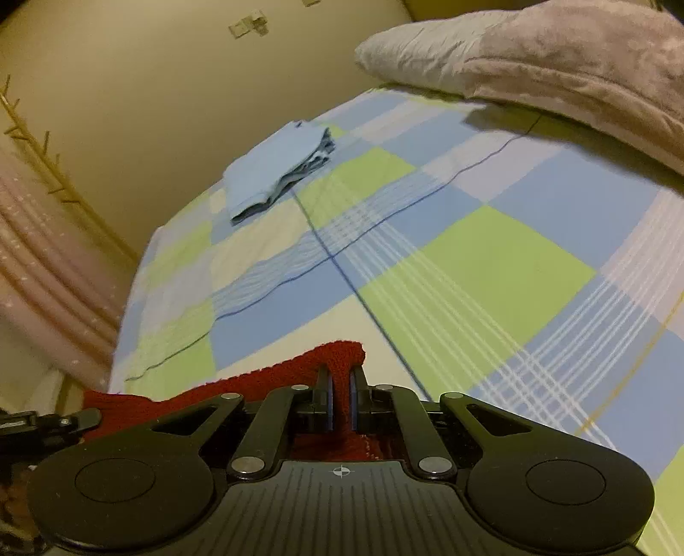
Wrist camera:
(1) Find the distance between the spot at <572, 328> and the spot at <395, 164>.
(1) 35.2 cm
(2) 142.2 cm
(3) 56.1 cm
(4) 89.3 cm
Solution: (1) 35.2 cm
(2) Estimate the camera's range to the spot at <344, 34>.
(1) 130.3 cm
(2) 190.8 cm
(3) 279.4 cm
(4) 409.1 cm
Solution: (1) 130.3 cm
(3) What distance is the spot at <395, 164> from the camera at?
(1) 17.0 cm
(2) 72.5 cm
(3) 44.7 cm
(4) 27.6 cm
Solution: (3) 44.7 cm
